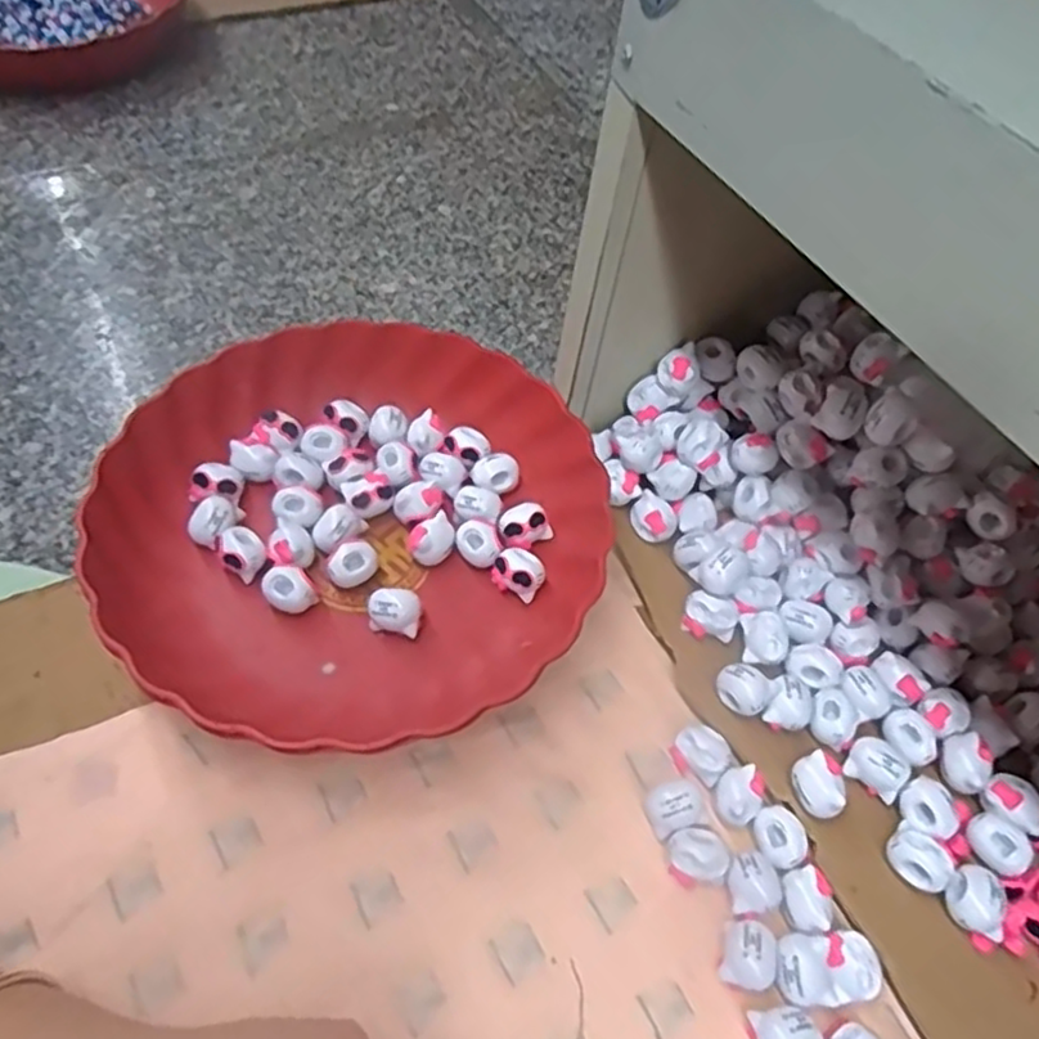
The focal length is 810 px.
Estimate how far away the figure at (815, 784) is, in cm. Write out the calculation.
Endpoints: (818, 749), (818, 819)
Physical span ≈ 3.0 cm
Apparent span = 819 − 749 = 70 px
Distance = focal length × physical span ÷ apparent span = 810 × 3.0 ÷ 70 = 34.7 cm
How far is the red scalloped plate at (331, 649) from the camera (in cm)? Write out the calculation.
Endpoints: (77, 534), (612, 534)
Physical span ≈ 27.4 cm
Apparent span = 612 − 77 = 535 px
Distance = focal length × physical span ÷ apparent span = 810 × 27.4 ÷ 535 = 41.5 cm
